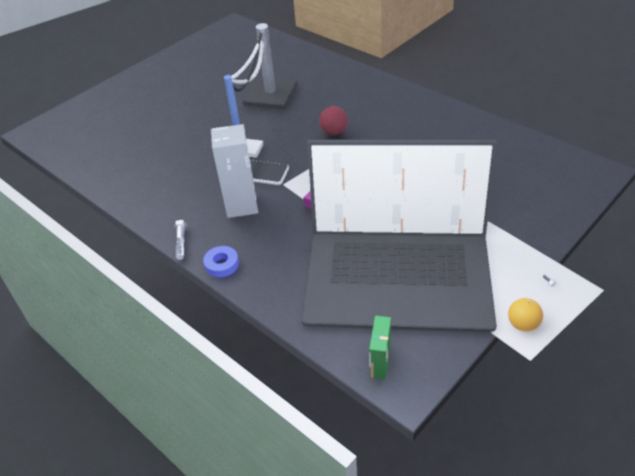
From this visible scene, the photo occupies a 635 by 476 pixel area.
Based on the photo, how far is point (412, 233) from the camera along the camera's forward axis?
1.385 m

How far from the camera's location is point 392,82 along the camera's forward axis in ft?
5.999

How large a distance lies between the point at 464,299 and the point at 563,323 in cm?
18.1

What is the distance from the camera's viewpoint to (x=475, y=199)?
4.337 ft

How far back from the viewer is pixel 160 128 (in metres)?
1.744

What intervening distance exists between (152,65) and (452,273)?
1162 mm

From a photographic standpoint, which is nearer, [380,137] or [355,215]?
[355,215]

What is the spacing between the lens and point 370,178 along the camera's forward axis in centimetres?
131.8

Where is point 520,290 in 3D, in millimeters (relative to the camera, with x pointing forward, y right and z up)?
(1281, 388, -100)

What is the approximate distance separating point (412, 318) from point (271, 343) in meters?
0.874

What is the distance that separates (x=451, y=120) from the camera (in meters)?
1.687

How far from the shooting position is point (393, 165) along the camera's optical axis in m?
1.296

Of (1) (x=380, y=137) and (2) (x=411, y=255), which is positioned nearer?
(2) (x=411, y=255)

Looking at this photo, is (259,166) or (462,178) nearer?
(462,178)

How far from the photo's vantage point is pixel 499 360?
6.353ft

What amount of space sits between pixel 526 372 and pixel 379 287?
0.823m

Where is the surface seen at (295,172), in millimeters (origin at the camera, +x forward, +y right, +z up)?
(1581, -52, 155)
